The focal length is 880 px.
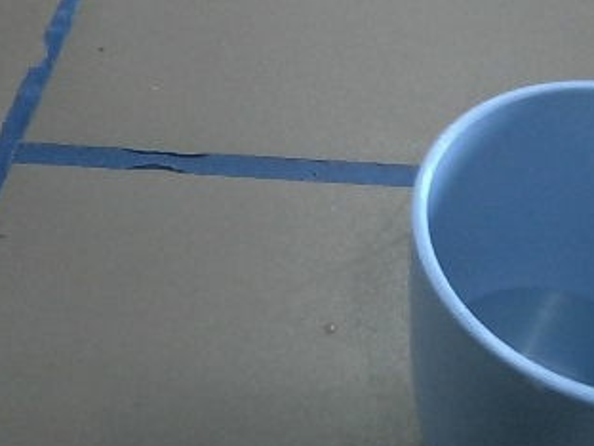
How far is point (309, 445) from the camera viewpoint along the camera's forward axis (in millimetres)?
251

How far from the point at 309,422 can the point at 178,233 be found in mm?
81

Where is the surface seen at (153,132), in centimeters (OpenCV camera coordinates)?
(-5.3, -3.4, 32.9)

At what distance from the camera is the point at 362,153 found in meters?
0.320

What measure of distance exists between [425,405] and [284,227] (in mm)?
111

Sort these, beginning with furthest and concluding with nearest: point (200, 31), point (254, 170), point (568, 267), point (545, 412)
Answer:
point (200, 31) > point (254, 170) > point (568, 267) > point (545, 412)

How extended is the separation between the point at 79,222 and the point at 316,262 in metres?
0.082

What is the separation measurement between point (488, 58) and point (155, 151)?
0.138m

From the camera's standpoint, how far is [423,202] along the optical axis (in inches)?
6.62

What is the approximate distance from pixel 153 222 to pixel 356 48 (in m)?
0.115

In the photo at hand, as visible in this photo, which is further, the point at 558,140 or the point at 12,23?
the point at 12,23

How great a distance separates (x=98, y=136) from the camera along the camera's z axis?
0.328 m

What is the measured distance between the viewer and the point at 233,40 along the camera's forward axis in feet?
1.181

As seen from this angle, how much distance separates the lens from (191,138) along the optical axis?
0.327 meters

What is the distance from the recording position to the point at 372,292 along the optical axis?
282mm

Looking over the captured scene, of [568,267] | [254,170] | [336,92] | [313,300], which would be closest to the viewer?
[568,267]

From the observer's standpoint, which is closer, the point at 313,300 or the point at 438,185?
the point at 438,185

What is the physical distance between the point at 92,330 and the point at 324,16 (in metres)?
0.168

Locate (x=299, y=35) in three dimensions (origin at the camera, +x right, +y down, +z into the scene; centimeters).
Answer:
(0.1, -7.8, 36.2)

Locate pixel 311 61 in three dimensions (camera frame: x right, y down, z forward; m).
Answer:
(0.006, -0.065, 0.350)

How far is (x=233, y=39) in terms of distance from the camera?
361mm

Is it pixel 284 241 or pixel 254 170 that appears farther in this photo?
pixel 254 170

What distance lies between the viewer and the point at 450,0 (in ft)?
1.222
